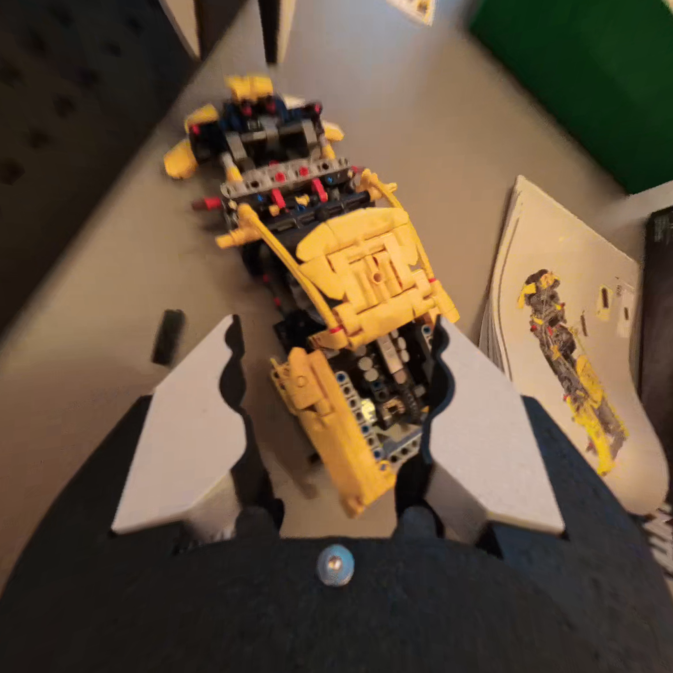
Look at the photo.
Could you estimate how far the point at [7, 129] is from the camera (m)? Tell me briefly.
Estimated at 0.15 m.

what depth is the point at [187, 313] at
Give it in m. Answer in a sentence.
That's 0.19 m.

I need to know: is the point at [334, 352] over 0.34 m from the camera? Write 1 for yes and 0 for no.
0

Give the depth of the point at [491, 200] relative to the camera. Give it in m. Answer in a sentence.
I'd estimate 0.29 m.

